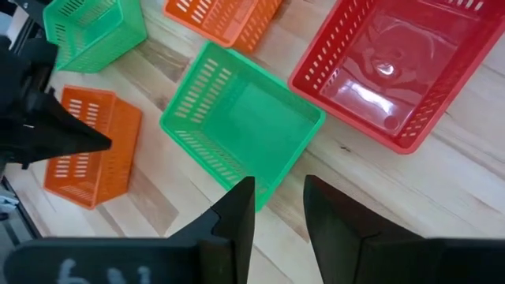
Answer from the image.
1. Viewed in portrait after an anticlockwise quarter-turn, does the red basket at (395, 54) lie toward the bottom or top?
Top.
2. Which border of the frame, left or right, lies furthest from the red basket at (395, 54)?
Left.
